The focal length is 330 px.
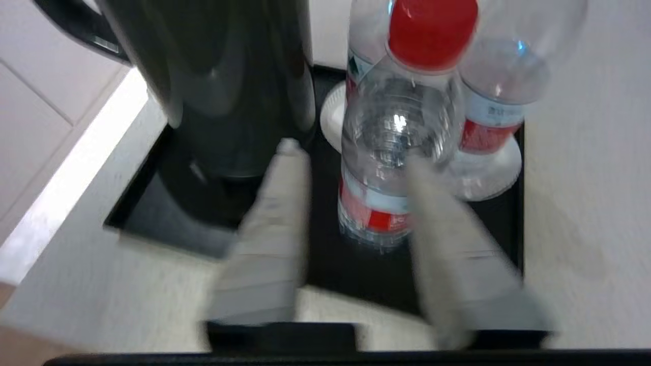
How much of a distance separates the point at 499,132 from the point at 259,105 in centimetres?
17.9

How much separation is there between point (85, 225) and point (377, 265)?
10.83 inches

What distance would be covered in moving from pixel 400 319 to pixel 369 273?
4.4 cm

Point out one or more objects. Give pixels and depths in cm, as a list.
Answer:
- kettle (223, 86): 22.3 cm

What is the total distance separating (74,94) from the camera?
3.982 ft

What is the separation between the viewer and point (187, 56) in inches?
7.84

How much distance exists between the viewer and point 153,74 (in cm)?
21.9

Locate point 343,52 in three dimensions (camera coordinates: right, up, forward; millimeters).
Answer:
(20, 161, 398)

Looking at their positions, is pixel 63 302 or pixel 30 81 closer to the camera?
pixel 63 302

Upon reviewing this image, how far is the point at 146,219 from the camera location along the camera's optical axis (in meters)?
0.307

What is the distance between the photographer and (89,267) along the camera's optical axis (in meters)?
0.289

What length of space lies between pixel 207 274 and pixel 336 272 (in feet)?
0.364

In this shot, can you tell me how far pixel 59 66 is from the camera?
113.1 cm

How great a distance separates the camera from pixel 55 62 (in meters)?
1.117

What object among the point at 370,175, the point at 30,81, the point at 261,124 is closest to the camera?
the point at 370,175

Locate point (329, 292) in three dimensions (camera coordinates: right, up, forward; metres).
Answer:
(0.002, -0.090, 0.274)

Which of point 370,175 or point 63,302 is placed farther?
point 63,302

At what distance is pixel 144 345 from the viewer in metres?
0.258
